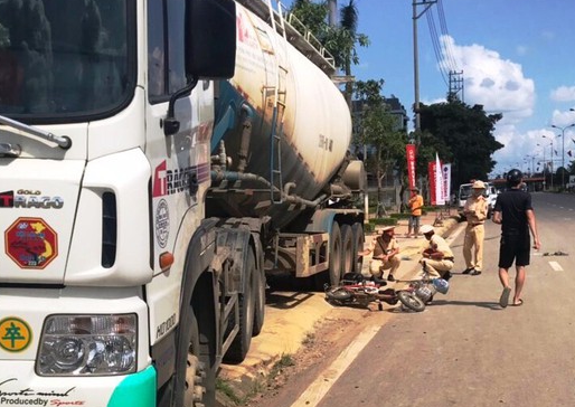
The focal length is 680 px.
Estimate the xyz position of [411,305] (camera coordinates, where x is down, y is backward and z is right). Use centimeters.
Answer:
(141, -944, 171)

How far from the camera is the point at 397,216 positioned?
112 ft

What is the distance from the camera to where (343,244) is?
11.9 m

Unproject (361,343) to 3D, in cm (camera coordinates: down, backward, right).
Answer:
(157, -767, 83)

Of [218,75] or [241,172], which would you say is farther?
[241,172]

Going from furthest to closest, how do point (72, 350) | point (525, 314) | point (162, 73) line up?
1. point (525, 314)
2. point (162, 73)
3. point (72, 350)

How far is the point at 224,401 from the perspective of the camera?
5483mm

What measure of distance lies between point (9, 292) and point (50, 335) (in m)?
0.26

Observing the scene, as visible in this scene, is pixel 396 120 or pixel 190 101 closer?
pixel 190 101

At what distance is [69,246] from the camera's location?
9.41 feet

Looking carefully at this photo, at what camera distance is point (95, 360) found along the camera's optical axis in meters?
2.90

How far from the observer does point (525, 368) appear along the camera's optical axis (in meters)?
6.35

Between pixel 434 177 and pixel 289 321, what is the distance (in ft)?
68.7

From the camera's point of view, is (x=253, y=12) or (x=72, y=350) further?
(x=253, y=12)

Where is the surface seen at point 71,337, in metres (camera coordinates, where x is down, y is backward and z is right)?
(0.55, -2.88, -0.90)

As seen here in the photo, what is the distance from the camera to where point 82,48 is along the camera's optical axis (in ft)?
9.95

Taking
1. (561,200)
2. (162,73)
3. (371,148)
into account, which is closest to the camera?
(162,73)

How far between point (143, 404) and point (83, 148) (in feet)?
3.67

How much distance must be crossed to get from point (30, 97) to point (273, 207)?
507 centimetres

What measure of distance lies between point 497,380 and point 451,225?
2553 cm

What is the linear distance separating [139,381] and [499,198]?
8097 millimetres

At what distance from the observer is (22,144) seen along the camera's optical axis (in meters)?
2.94

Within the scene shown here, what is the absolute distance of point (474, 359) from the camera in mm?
6742
